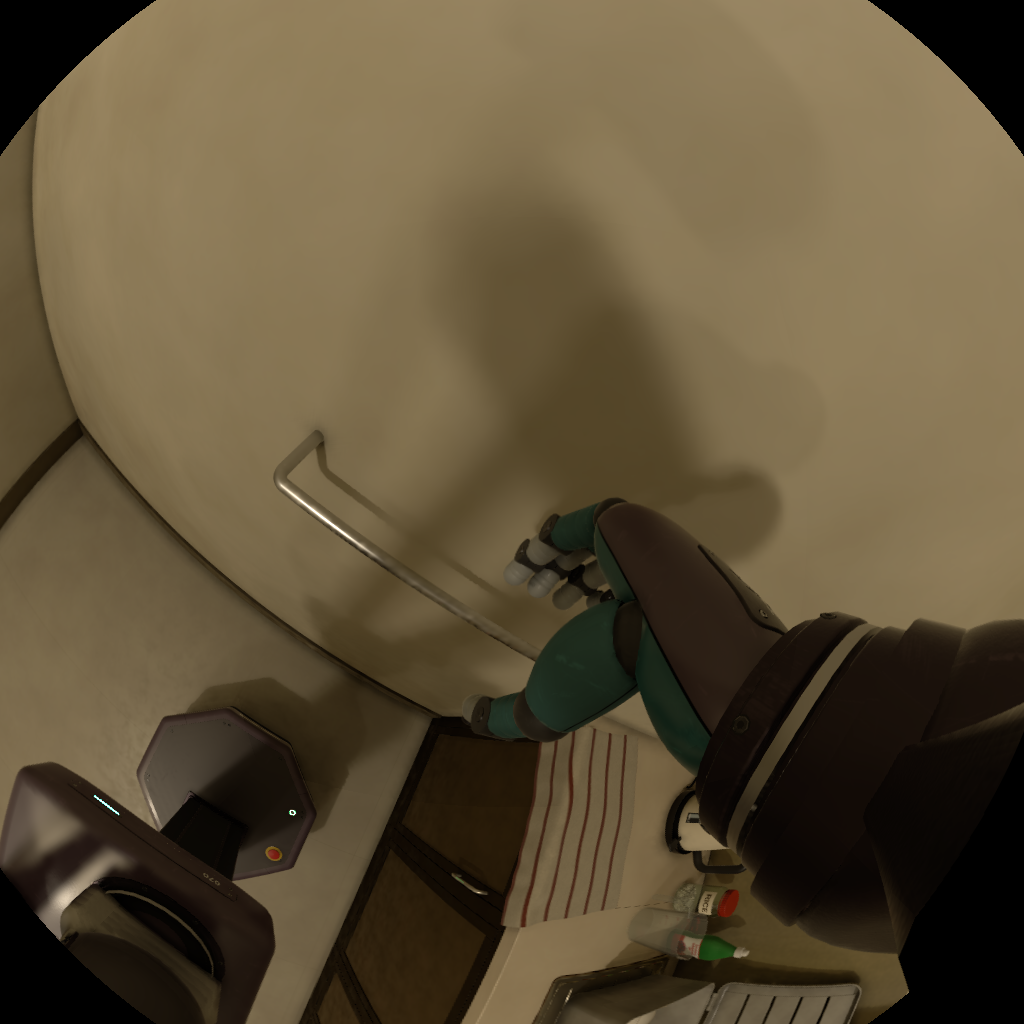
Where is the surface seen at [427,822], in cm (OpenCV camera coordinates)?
(-24.8, 91.3, 82.1)

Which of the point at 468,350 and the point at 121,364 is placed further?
the point at 121,364

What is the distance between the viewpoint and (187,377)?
35.2 cm

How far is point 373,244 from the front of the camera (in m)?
0.197

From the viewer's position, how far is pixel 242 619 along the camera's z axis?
1.041m

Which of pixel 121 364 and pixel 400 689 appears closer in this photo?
pixel 121 364

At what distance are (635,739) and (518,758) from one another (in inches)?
10.91

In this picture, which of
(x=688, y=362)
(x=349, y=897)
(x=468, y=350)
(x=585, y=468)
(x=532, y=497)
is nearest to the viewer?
(x=688, y=362)

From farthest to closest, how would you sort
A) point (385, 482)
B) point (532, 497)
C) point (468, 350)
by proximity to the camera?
point (385, 482) → point (532, 497) → point (468, 350)

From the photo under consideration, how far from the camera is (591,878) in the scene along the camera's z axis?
18.67 inches

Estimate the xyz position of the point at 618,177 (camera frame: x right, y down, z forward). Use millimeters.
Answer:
(56, -174, 135)

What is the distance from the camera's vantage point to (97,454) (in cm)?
84.2

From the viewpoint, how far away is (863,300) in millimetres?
123

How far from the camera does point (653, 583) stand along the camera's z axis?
92 millimetres

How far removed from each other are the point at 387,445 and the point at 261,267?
20.7 cm

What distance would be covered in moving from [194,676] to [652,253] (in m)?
1.489

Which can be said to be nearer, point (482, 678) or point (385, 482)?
point (385, 482)

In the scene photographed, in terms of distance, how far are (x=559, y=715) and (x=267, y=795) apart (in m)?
1.120

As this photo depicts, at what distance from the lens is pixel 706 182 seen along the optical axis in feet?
0.397

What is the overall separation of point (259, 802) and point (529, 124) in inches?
51.34

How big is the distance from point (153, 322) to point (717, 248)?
0.628 m

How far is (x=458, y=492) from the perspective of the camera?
34.3 centimetres

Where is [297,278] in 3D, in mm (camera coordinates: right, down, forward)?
(-171, -187, 226)
